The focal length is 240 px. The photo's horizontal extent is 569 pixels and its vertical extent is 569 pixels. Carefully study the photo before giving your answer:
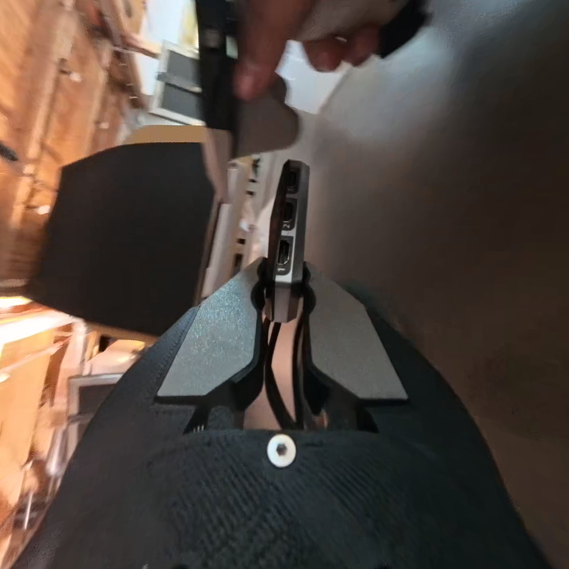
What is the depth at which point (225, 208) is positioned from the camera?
0.325 metres

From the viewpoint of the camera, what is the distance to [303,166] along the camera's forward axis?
5.09 inches

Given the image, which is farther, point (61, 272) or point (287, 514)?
point (61, 272)

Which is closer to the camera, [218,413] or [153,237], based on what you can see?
[218,413]

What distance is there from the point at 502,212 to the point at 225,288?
0.118m

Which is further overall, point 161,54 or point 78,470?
point 161,54

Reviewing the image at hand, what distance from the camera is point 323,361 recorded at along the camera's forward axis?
7.3cm

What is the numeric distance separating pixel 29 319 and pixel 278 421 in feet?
13.566

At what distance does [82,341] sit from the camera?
4483mm

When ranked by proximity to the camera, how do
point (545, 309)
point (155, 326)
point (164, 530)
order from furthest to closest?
point (155, 326)
point (545, 309)
point (164, 530)

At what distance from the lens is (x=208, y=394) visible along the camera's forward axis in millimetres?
64

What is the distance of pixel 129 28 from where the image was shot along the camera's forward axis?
4539 mm

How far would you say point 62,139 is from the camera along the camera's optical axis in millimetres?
4116

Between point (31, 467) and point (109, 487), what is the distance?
7.239 meters

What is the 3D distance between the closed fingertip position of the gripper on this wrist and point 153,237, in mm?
284

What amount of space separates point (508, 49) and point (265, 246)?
1.170 feet

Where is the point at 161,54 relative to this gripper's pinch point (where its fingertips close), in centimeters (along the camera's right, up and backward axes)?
(-39.0, 71.7, -60.6)

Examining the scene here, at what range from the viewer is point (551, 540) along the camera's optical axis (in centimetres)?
6.9

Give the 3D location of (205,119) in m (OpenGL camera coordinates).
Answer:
(-0.041, 0.087, -0.126)

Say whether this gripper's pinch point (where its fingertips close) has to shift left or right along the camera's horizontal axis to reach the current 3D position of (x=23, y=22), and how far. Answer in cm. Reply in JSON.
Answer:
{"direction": "left", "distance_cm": 326.9}

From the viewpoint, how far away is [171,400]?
6.3 centimetres

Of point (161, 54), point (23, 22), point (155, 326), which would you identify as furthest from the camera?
point (23, 22)

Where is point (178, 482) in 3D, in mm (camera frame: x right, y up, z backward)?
(-20, -38, -45)

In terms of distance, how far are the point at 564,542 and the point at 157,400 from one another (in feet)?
0.392

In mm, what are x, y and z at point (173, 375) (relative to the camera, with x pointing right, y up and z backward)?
(-32, -26, -69)

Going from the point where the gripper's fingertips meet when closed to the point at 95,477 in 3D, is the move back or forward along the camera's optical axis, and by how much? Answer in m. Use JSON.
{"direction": "back", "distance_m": 0.103}

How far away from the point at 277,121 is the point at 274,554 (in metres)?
0.177
